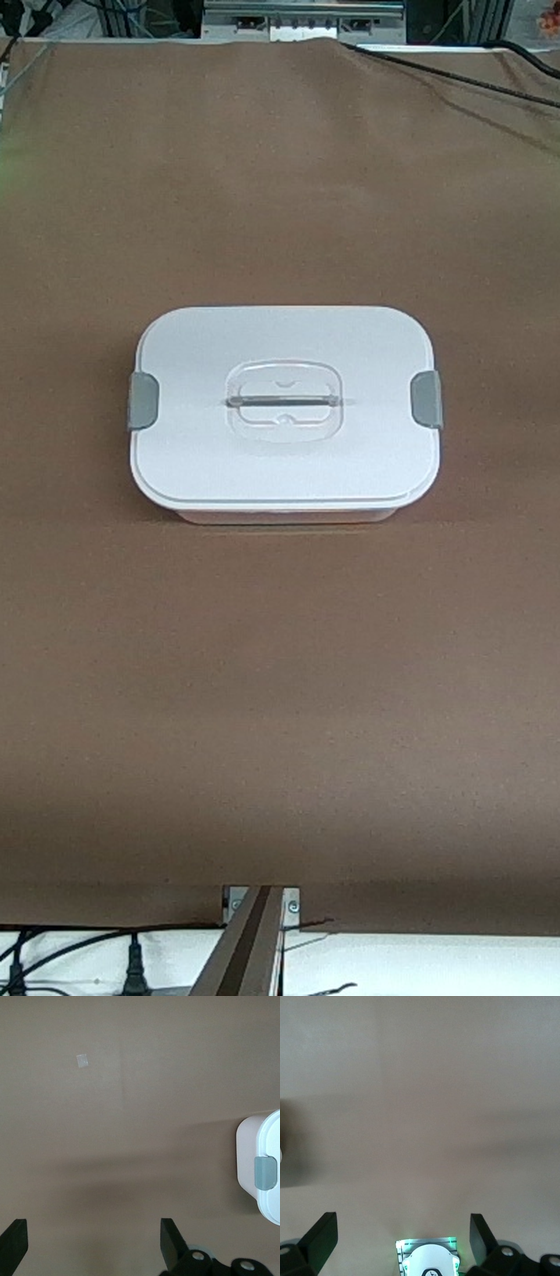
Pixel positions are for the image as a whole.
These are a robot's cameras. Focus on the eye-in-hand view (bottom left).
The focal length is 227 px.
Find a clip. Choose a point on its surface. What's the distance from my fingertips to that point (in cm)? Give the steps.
Where the fingertips would meet: pixel (94, 1224), depth ≈ 16.4 cm
Clip: pixel (264, 1173), depth ≈ 42.7 cm
Forward = object depth − fingertip depth = 42.7 − 16.4 = 26.3 cm
Right of the fingertips ≈ 30.7 cm
Down from the fingertips ≈ 0.4 cm
Distance = √(forward² + right² + down²) = √(26.3² + 30.7² + 0.4²) = 40.4 cm
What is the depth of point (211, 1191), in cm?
58.9
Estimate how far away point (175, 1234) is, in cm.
12.6
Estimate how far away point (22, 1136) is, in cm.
58.2
